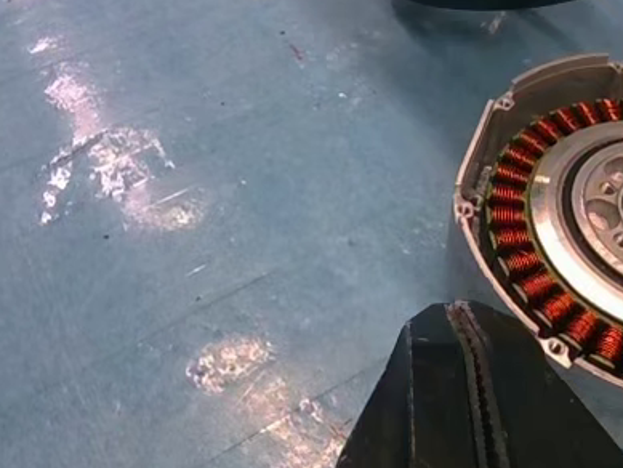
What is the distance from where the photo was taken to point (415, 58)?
0.210 metres

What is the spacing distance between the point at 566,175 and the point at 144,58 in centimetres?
14.7

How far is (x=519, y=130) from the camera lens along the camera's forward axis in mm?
155

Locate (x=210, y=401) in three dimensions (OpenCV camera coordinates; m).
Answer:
(-0.023, 0.038, 0.147)

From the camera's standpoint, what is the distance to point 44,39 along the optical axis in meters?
0.230

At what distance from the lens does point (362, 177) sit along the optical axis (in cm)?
18.2

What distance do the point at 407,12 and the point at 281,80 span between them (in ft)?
0.183

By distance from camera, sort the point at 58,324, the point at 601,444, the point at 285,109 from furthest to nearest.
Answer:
the point at 285,109, the point at 58,324, the point at 601,444

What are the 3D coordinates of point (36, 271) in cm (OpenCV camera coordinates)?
(-7.1, 1.0, 17.2)

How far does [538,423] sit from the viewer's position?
0.067 m

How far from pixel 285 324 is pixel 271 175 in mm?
49

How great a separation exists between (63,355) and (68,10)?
0.458ft

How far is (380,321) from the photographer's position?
0.155m

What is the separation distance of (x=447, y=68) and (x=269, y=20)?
0.066 meters

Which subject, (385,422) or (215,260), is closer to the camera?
(385,422)

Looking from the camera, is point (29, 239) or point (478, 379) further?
point (29, 239)

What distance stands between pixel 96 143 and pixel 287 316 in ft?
0.279

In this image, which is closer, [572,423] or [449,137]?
[572,423]

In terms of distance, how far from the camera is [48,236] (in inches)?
7.04

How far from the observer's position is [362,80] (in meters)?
0.206

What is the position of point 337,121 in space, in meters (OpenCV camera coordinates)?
(0.008, -0.035, 0.196)

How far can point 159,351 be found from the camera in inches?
6.12

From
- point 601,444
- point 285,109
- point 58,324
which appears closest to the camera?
point 601,444
